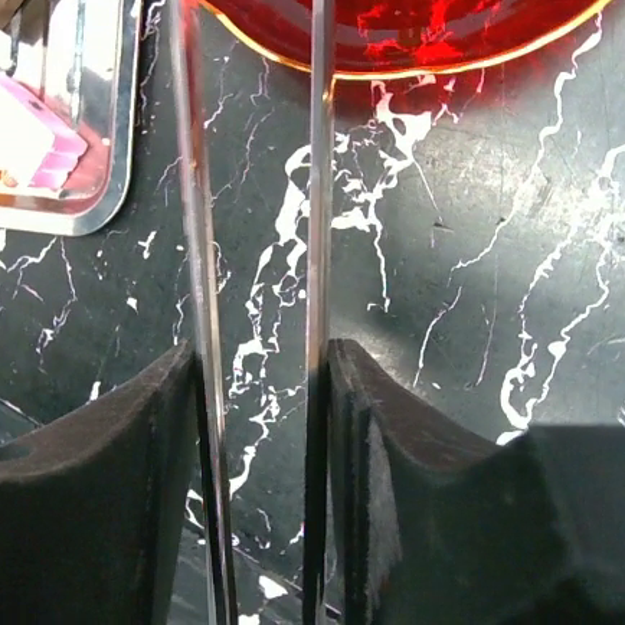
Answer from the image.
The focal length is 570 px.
* **fingertips → the silver tray seen at (74, 45):** 252 millimetres
